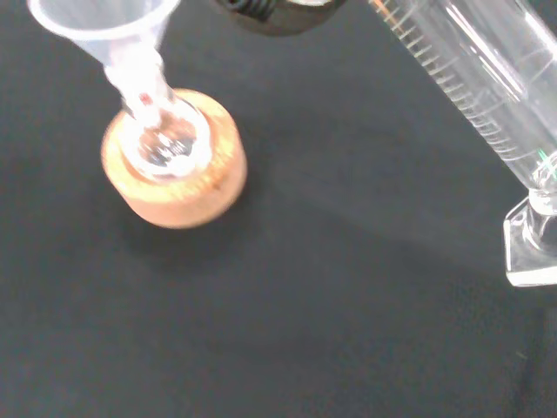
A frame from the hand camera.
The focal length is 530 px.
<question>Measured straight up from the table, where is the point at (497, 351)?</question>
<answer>0.0 cm</answer>
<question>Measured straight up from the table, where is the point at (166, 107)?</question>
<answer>6.1 cm</answer>
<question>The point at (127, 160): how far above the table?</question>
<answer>3.4 cm</answer>
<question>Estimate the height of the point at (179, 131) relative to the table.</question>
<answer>4.6 cm</answer>
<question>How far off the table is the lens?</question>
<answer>27.8 cm</answer>
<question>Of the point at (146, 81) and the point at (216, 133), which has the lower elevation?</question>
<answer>the point at (216, 133)</answer>
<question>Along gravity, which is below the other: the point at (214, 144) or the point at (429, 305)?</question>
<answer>the point at (429, 305)</answer>
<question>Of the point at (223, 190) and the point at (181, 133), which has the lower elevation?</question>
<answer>the point at (223, 190)</answer>
